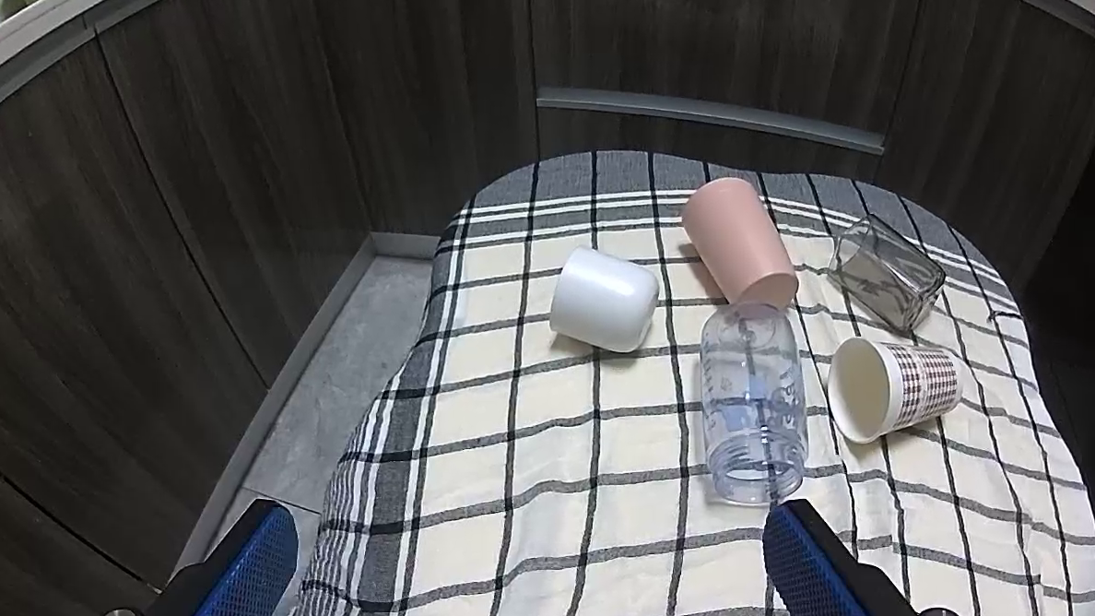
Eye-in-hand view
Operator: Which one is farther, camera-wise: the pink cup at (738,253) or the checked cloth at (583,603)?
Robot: The farther one is the pink cup.
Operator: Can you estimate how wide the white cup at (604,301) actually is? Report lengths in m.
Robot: 0.070 m
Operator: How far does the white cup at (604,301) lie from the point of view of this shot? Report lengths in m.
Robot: I'd estimate 0.378 m.
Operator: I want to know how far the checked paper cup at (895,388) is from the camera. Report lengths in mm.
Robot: Roughly 305 mm from the viewpoint.
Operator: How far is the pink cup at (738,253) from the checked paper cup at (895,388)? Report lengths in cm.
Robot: Looks like 16.1 cm.
